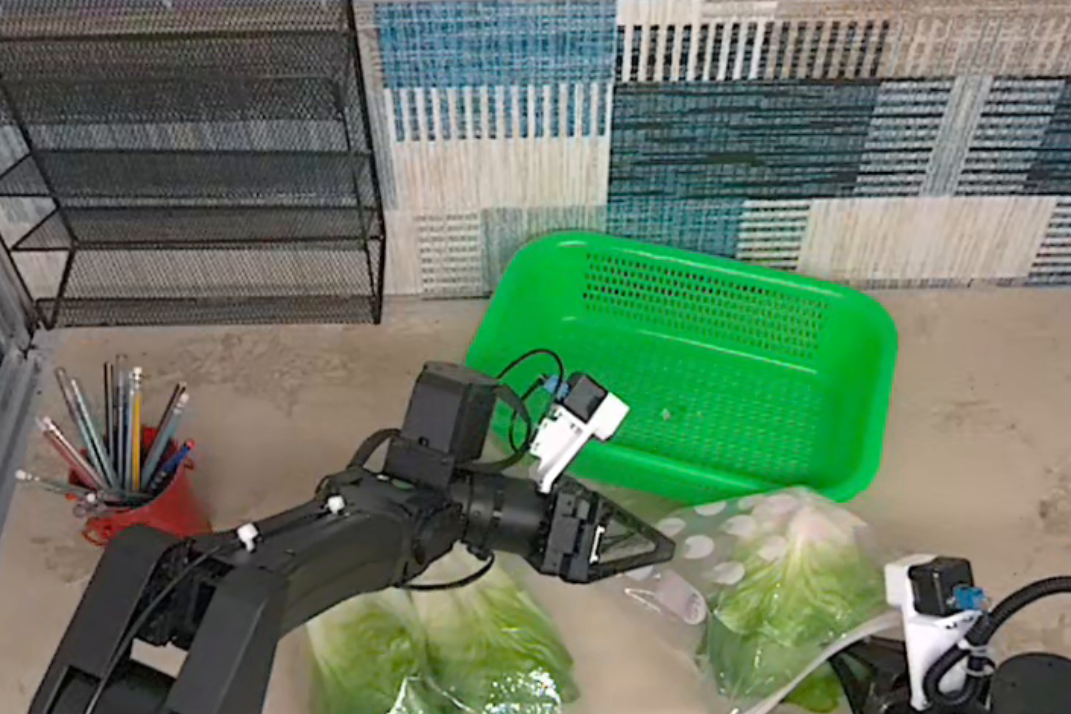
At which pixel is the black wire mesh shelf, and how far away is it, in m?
(143, 154), 1.114 m
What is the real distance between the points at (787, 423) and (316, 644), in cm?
50.6
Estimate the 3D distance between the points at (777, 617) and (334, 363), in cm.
56.9
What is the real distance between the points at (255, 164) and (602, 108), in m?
0.343
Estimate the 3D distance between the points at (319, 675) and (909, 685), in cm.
42.5
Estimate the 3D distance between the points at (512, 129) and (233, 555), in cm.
63.7
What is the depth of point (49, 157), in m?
1.102
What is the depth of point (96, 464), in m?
0.970
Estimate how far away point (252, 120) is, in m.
1.096
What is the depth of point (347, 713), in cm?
84.6
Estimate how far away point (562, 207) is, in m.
1.176
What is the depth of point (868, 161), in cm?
114.6
